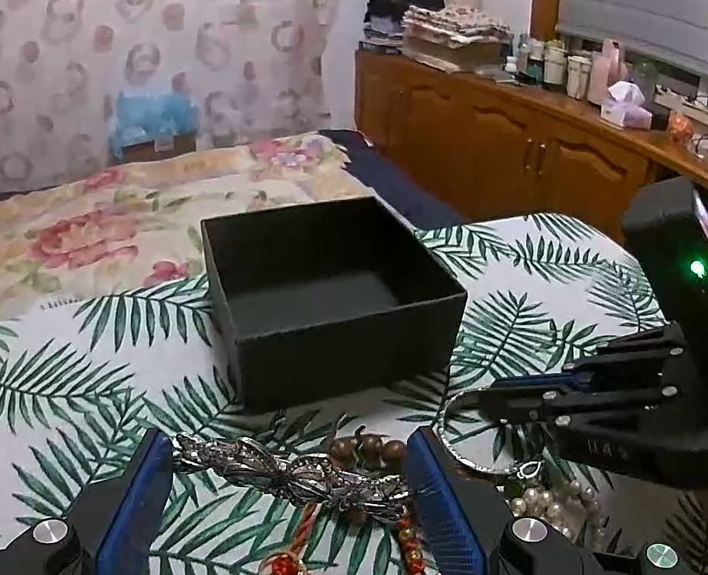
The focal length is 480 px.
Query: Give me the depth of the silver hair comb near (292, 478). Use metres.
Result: 0.115m.
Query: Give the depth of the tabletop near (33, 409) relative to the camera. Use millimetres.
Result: 230mm.
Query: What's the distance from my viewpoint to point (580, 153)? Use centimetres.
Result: 126.1cm.
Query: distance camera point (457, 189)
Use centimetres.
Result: 180.5cm.
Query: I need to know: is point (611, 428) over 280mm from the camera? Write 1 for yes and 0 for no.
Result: 0
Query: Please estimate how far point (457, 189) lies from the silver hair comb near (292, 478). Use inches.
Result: 70.6in.
